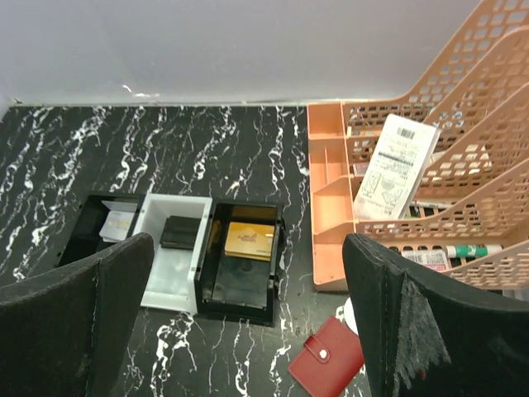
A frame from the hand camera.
Is the gripper to the right or left of the wallet near (x=329, y=360) in the image? left
i want the orange-gold card near (x=249, y=239) where the wallet near (x=329, y=360) is. how far left/right, up/down and forward/back in camera terms? 11.9 centimetres to the right / 16.1 centimetres down / 10.5 centimetres back
